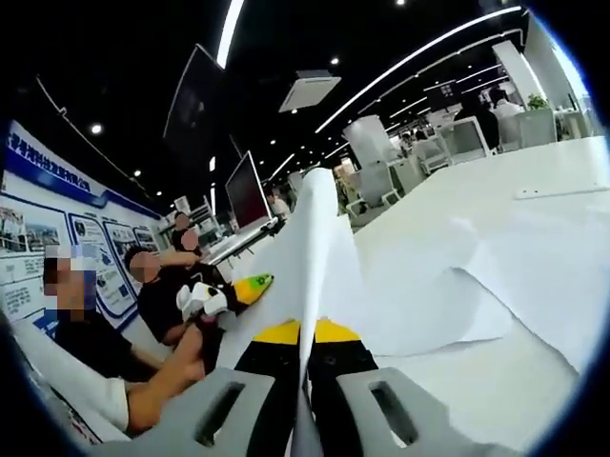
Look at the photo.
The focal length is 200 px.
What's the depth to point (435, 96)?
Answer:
About 178.9 cm.
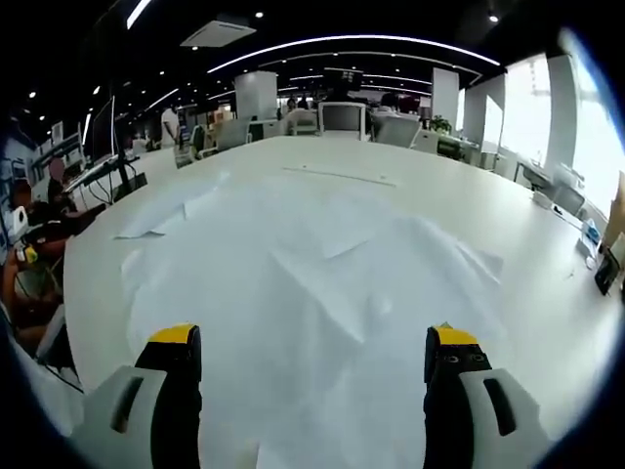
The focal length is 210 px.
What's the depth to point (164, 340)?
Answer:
About 7.6 cm.
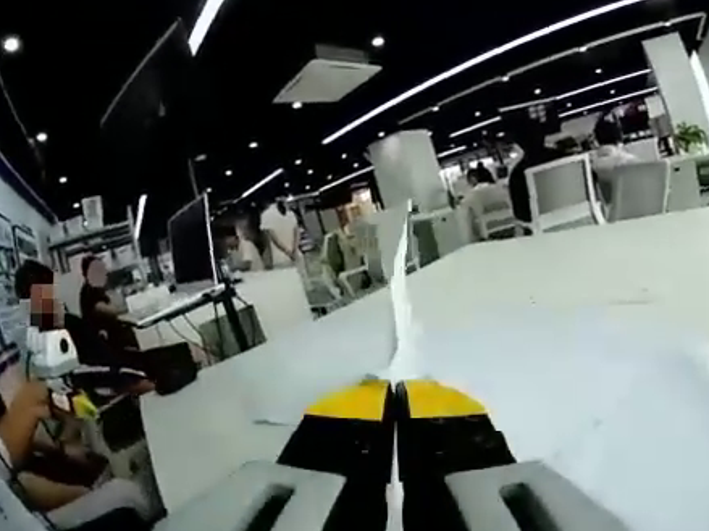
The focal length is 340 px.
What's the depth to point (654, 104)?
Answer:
About 341.7 cm.
